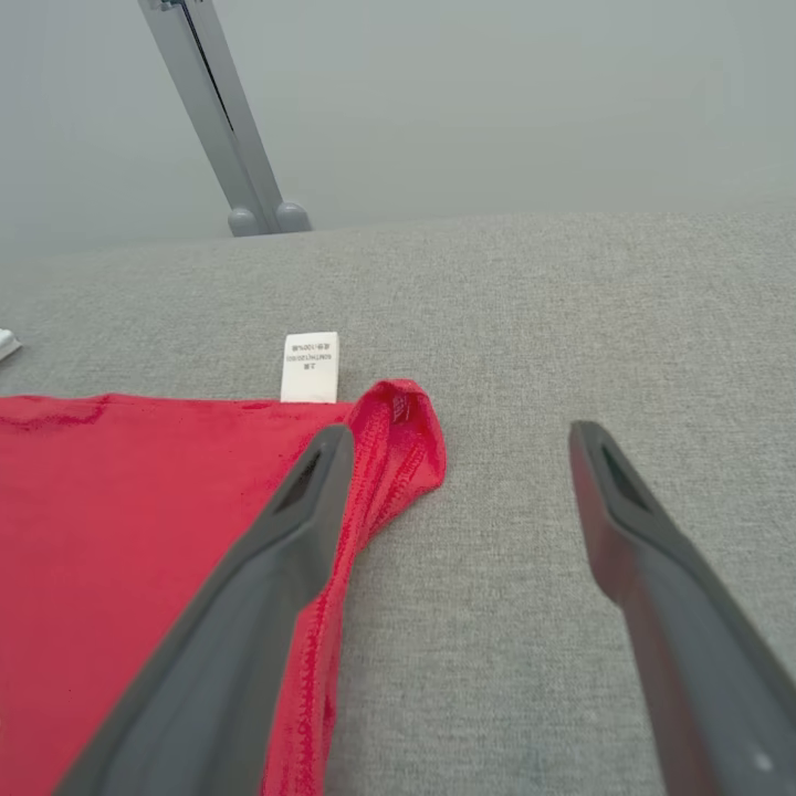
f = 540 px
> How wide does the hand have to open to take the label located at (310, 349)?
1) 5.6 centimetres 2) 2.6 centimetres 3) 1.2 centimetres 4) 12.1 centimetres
2) 2.6 centimetres
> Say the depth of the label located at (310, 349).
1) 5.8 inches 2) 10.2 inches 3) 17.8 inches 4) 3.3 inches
2) 10.2 inches
